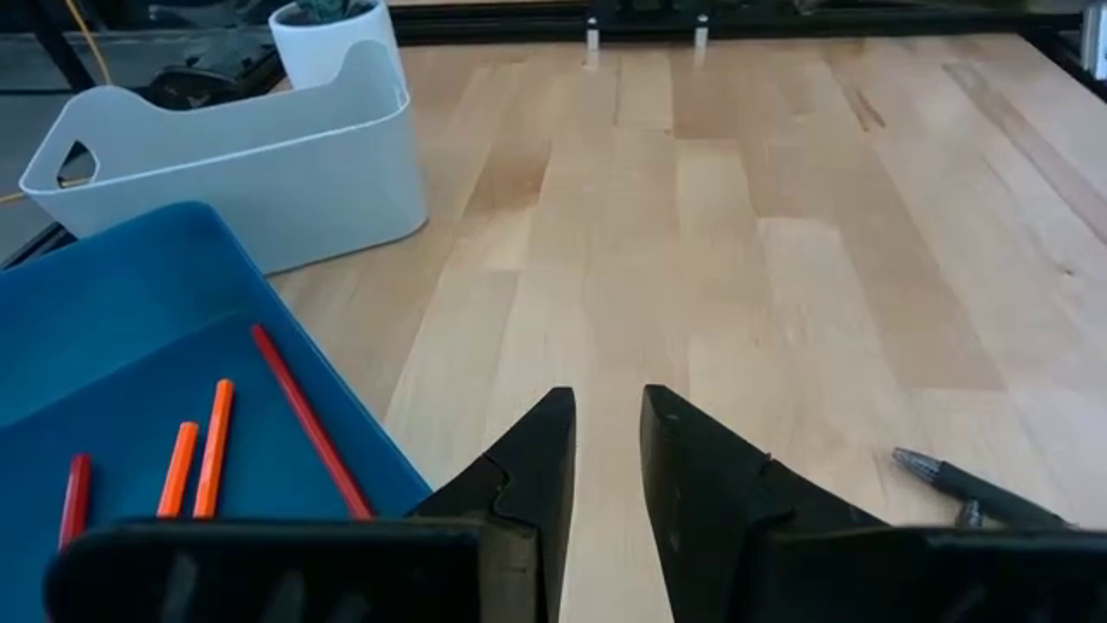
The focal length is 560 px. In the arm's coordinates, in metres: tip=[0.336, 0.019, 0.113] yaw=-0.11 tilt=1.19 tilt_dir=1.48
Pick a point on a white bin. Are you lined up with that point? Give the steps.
White bin: at (294, 158)
Spot straight below the gripper: below the image
Offset right in the image ≈ -0.149 m
Offset up in the image ≈ 0.203 m
Image right, in the arm's axes = (cos(yaw), sin(yaw)) = (cos(-0.11), sin(-0.11)) = (0.994, -0.110)
Image up, in the arm's axes = (-sin(yaw), cos(yaw)) = (0.110, 0.994)
Move = offset right × image right + offset up × image up = -0.149 × (0.994, -0.110) + 0.203 × (0.110, 0.994) = (-0.126, 0.218) m
Target = tip + move = (0.336, 0.019) + (-0.126, 0.218) = (0.210, 0.237) m
Distance to move = √((-0.126)² + 0.218²) = 0.252 m
Lined up (within 0.02 m)? 0.252 ≥ 0.02, so no
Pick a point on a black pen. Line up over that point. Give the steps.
Black pen: at (1012, 509)
Spot straight below the gripper: below the image
Offset right in the image ≈ 0.154 m
Offset up in the image ≈ 0.037 m
Image right, in the arm's axes = (cos(yaw), sin(yaw)) = (cos(-0.11), sin(-0.11)) = (0.994, -0.110)
Image up, in the arm's axes = (-sin(yaw), cos(yaw)) = (0.110, 0.994)
Move = offset right × image right + offset up × image up = 0.154 × (0.994, -0.110) + 0.037 × (0.110, 0.994) = (0.157, 0.020) m
Target = tip + move = (0.336, 0.019) + (0.157, 0.020) = (0.493, 0.039) m
Distance to move = √(0.157² + 0.020²) = 0.158 m
Lined up to begin with (within 0.02 m)? 0.158 ≥ 0.02, so no
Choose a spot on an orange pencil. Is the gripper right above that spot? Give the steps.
Orange pencil: at (185, 435)
Spot straight below the gripper: below the image
Offset right in the image ≈ -0.181 m
Offset up in the image ≈ 0.080 m
Image right, in the arm's axes = (cos(yaw), sin(yaw)) = (cos(-0.11), sin(-0.11)) = (0.994, -0.110)
Image up, in the arm's axes = (-sin(yaw), cos(yaw)) = (0.110, 0.994)
Move = offset right × image right + offset up × image up = -0.181 × (0.994, -0.110) + 0.080 × (0.110, 0.994) = (-0.171, 0.099) m
Target = tip + move = (0.336, 0.019) + (-0.171, 0.099) = (0.165, 0.118) m
Distance to move = √((-0.171)² + 0.099²) = 0.198 m
Lined up (within 0.02 m)? 0.198 ≥ 0.02, so no
